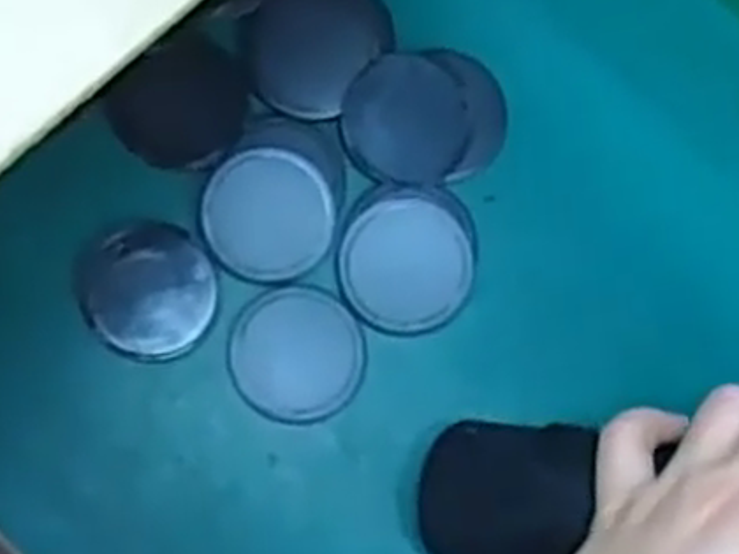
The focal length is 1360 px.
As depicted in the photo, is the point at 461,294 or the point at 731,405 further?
the point at 461,294

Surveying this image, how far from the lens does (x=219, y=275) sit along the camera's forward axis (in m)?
0.515

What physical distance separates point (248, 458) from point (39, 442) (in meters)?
0.078

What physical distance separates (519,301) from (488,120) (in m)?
0.072

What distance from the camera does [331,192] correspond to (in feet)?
1.719

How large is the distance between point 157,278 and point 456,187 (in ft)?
0.395

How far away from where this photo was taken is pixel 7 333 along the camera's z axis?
499mm

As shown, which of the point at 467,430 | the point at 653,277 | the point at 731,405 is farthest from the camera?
the point at 653,277

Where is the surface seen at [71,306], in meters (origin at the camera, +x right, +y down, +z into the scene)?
(-0.111, 0.011, 0.503)

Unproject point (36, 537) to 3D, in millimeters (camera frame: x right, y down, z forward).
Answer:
(-122, 95, 490)

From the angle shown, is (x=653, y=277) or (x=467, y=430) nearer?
(x=467, y=430)

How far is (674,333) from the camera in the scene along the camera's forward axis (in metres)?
0.549

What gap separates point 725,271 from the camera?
1.811 feet

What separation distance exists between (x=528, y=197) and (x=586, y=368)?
0.072m

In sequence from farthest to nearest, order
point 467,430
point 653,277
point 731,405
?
point 653,277 > point 467,430 > point 731,405

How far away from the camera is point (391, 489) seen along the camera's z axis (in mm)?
514

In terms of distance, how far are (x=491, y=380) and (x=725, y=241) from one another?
0.371 ft

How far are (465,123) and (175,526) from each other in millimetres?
190

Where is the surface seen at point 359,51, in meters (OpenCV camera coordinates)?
(-0.004, -0.087, 0.533)

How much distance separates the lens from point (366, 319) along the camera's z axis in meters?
0.517

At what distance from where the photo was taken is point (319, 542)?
0.509 m

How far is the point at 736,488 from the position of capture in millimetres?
370
